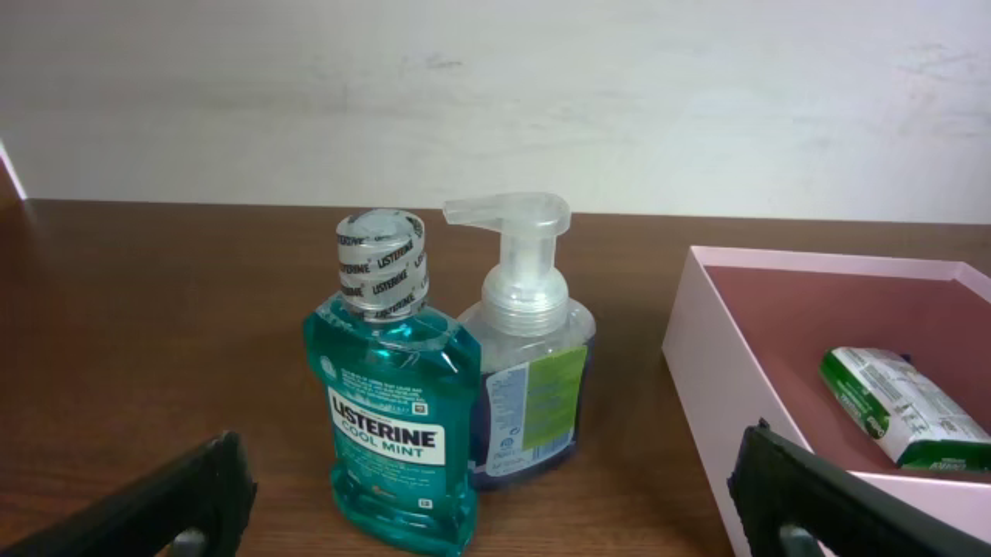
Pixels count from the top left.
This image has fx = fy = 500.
Q: Reading the objects left to right like words in a sentence, does the green-and-white Dettol soap pack come after or before the teal mouthwash bottle seen at column 394, row 356?
1. after
2. before
A: 1
Q: If a vertical line through the gripper splits the frame and I delete the piece holding the green-and-white Dettol soap pack, is it the left or right piece that gets deleted?
1. left
2. right
A: 2
Q: Which would a tape measure from the camera show a smaller reading for, the green-and-white Dettol soap pack or the teal mouthwash bottle seen at column 394, row 356?
1. the green-and-white Dettol soap pack
2. the teal mouthwash bottle
A: 2
Q: Going from the bottom of the image toward the top, which do you get to later: the green-and-white Dettol soap pack or the pump soap bottle seen at column 531, row 325?
1. the pump soap bottle
2. the green-and-white Dettol soap pack
A: 1
